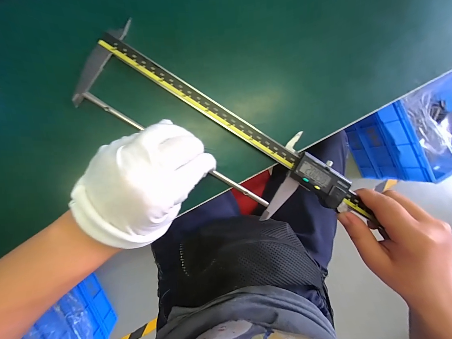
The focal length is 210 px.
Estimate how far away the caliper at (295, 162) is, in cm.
20.7
